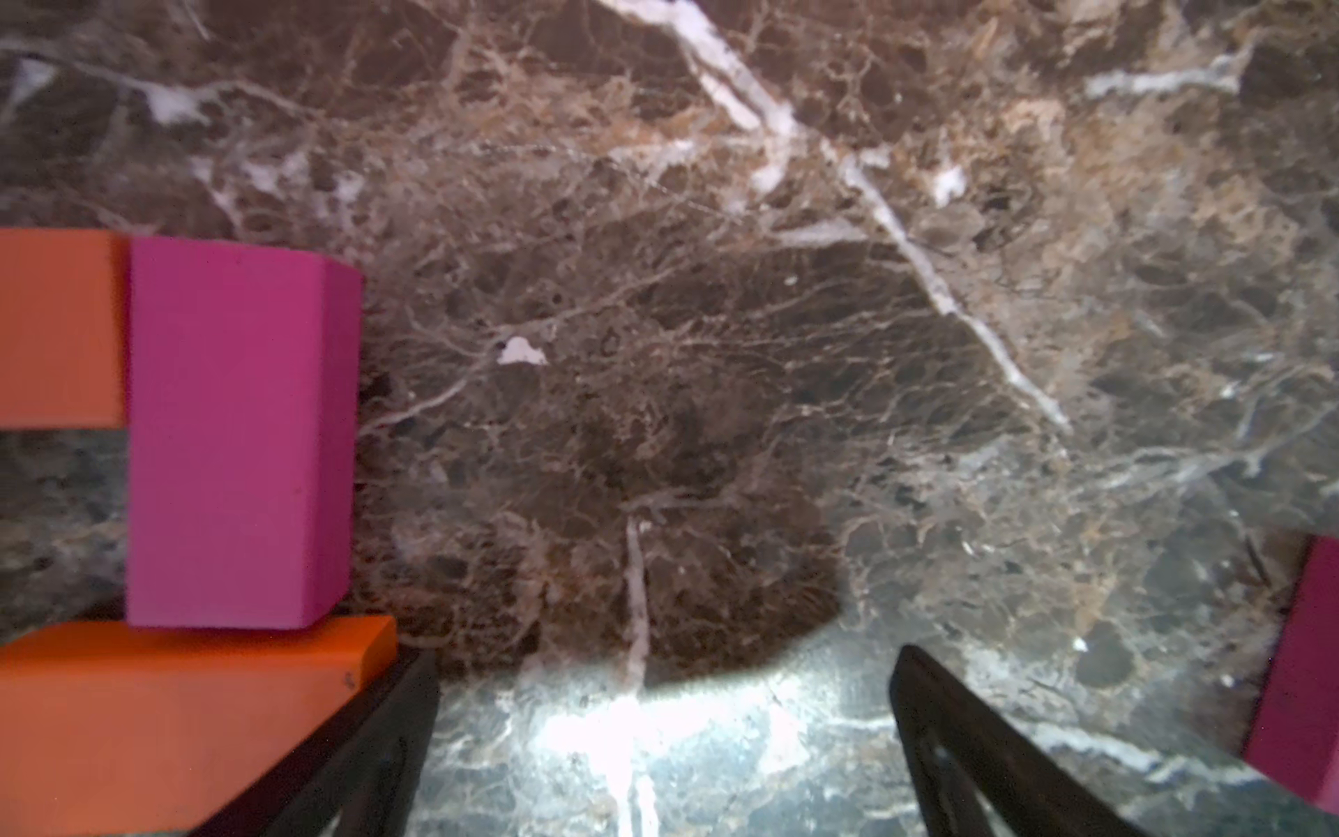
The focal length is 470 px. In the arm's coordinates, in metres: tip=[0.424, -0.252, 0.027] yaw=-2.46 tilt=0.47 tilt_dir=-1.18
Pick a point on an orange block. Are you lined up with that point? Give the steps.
Orange block: pixel (146, 719)
Going straight down, the gripper lands at: (653, 649)
Gap right in the image ~ -0.087 m
Gap up in the image ~ 0.002 m
Image right, in the arm's axes = (cos(yaw), sin(yaw)) = (cos(-2.46), sin(-2.46)) = (-0.777, -0.630)
Image up, in the arm's axes = (-sin(yaw), cos(yaw)) = (0.630, -0.777)
Move = gap right * image right + gap up * image up = -0.087 * (-0.777, -0.630) + 0.002 * (0.630, -0.777) = (0.069, 0.053) m
Goal = tip + move = (0.424, -0.252) + (0.069, 0.053) = (0.493, -0.199) m
Distance to move = sqrt(0.069**2 + 0.053**2) = 0.087 m
Lined up (within 0.02 m)? 0.087 >= 0.02, so no
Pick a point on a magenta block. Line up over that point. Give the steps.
Magenta block: pixel (244, 318)
Going straight down, the gripper lands at: (653, 649)
Gap right in the image ~ -0.069 m
Gap up in the image ~ 0.065 m
Image right, in the arm's axes = (cos(yaw), sin(yaw)) = (cos(-2.46), sin(-2.46)) = (-0.777, -0.630)
Image up, in the arm's axes = (-sin(yaw), cos(yaw)) = (0.630, -0.777)
Move = gap right * image right + gap up * image up = -0.069 * (-0.777, -0.630) + 0.065 * (0.630, -0.777) = (0.095, -0.007) m
Goal = tip + move = (0.424, -0.252) + (0.095, -0.007) = (0.519, -0.259) m
Distance to move = sqrt(0.095**2 + (-0.007)**2) = 0.095 m
Lined up already (within 0.02 m)? 0.095 >= 0.02, so no
